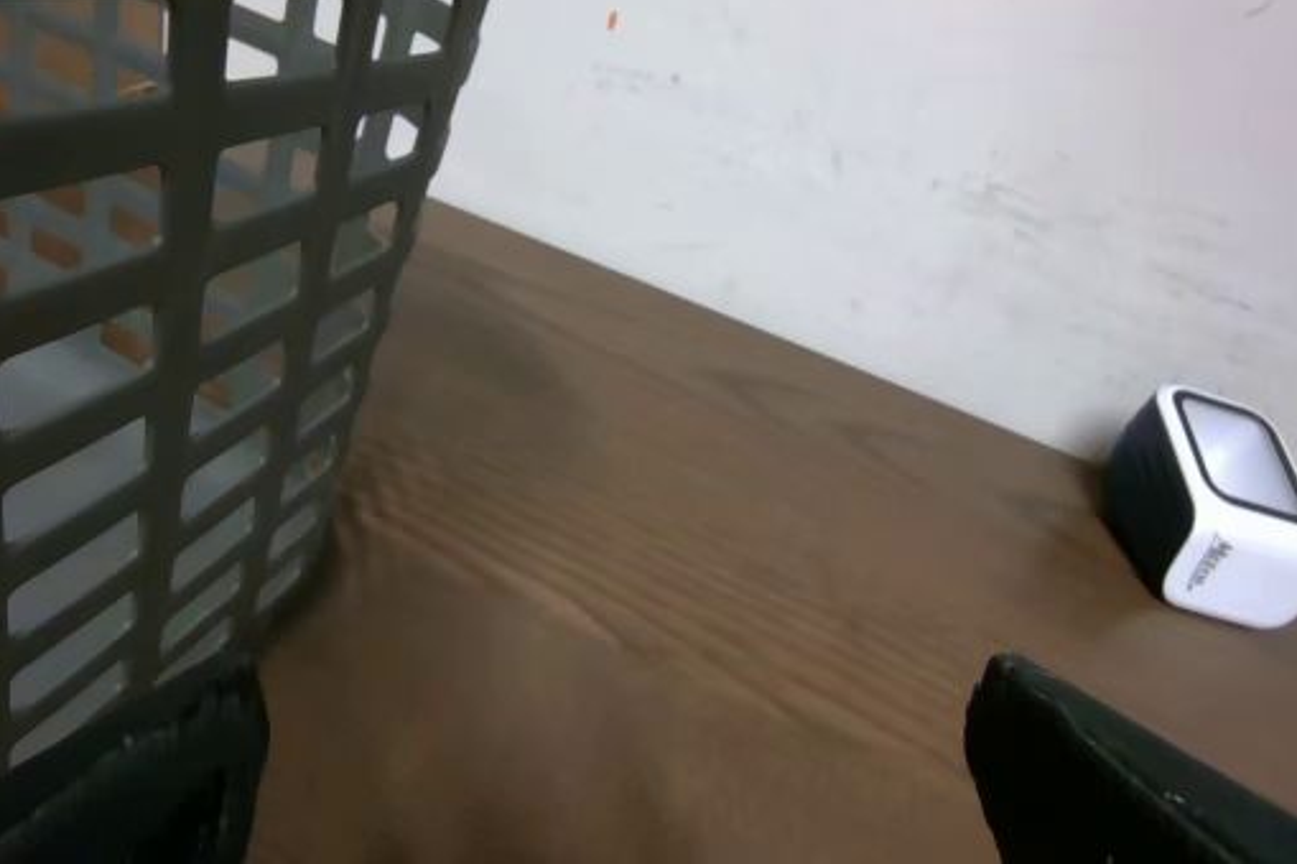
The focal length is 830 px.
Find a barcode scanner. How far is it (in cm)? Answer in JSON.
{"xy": [1224, 508], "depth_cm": 44.5}
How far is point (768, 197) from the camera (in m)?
0.585
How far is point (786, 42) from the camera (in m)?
0.536
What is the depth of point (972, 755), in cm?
9.7
